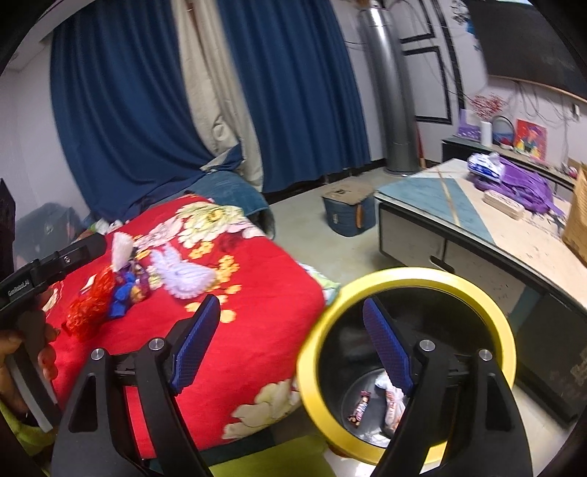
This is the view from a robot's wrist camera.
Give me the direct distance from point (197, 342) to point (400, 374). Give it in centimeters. 8.2
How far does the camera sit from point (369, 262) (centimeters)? 110.6
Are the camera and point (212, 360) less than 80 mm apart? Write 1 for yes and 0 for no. 0
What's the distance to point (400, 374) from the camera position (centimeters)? 6.4
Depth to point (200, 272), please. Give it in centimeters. 25.5
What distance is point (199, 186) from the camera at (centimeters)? 129.3
